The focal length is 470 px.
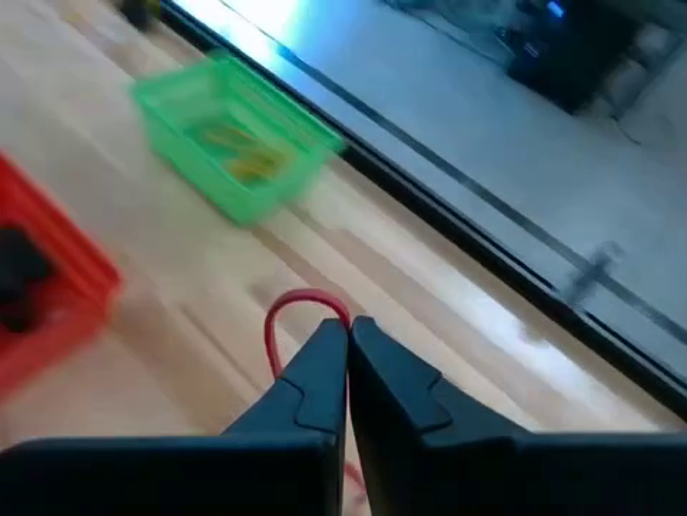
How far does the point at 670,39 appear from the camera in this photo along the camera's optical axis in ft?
9.754

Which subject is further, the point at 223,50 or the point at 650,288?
the point at 650,288

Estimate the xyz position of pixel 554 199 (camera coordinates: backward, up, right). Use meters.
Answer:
(-2.115, 0.254, 0.918)

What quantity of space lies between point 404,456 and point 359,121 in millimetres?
2144

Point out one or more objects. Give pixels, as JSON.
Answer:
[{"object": "thin red rubber band", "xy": [296, 318]}]

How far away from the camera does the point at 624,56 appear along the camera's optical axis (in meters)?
2.488

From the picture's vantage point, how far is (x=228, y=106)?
17.84 inches

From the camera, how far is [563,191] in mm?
2172

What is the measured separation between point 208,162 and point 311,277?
119mm

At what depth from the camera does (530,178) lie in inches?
85.40

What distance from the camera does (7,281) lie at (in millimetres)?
264

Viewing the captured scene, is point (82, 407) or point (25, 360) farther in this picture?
point (82, 407)

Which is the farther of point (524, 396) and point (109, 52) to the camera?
point (109, 52)

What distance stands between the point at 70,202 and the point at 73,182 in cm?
2.2

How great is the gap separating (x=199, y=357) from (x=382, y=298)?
15.2 centimetres

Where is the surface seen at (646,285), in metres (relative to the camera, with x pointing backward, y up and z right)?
(-1.914, -0.110, 1.180)

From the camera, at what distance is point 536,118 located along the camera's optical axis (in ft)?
8.305

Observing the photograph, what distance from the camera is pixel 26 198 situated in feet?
0.951
